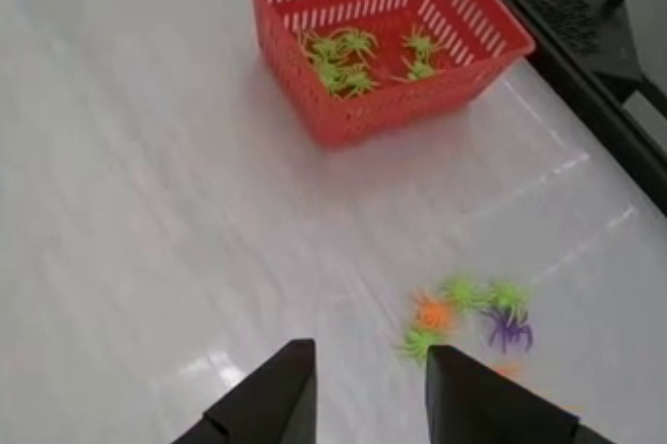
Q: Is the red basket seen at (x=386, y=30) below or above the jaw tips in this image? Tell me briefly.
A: The red basket seen at (x=386, y=30) appears above the jaw tips in the image.
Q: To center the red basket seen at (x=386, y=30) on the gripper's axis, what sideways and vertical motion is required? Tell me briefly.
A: Approximately 3.3 cm to the right and 5.1 cm up.
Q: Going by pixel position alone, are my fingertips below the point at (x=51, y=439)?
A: No.
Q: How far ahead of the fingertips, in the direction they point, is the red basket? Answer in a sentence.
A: The red basket is 37.7 cm ahead.
